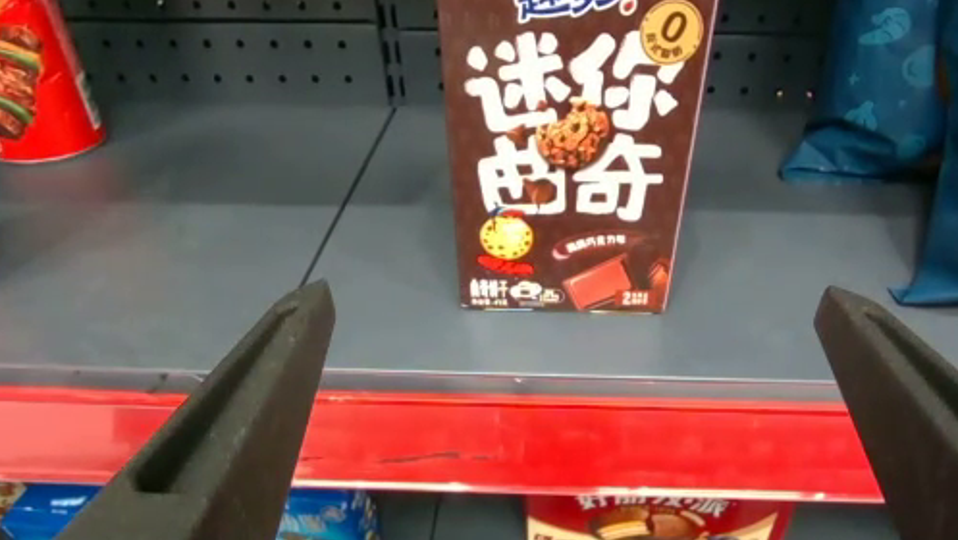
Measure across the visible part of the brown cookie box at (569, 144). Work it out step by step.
Physical size ≈ 9.6 cm
Edges: (450, 144), (692, 144)
Apparent size = 692 - 450 = 242 px
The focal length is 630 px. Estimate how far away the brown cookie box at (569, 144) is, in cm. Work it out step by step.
Distance from the camera = focal length * physical size / apparent size = 630 * 9.6 / 242 = 25.0 cm
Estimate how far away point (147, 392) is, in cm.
25.3
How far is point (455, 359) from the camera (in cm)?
26.5
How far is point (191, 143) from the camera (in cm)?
42.5
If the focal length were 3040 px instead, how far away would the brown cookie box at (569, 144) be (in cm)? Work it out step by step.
Distance from the camera = focal length * physical size / apparent size = 3040 * 9.6 / 242 = 120.6 cm
